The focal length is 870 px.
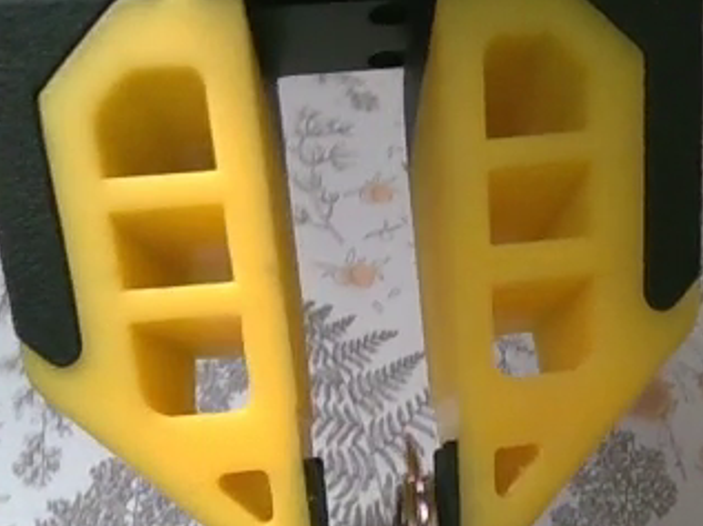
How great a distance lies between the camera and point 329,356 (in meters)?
0.392

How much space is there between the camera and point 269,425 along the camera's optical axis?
0.291 feet

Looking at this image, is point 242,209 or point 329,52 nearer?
point 242,209

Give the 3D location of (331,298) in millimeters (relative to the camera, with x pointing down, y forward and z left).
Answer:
(17, 413, 9)

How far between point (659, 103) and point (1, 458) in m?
0.322

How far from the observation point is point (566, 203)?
0.092 metres

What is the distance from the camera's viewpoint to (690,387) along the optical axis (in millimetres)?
403

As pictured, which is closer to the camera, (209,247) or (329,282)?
(209,247)

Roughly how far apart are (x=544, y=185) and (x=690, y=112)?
0.65 inches

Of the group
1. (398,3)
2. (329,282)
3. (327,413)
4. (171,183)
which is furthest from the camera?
(329,282)

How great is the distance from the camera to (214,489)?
0.293 ft

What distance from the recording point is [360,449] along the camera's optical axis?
1.193 feet

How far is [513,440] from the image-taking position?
0.089 m

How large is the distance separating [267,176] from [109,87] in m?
0.017

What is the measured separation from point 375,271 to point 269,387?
339 millimetres

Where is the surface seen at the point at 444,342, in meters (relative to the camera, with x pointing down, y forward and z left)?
(0.009, 0.094, -0.010)

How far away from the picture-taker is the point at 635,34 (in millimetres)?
85

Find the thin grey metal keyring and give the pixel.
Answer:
(415,524)
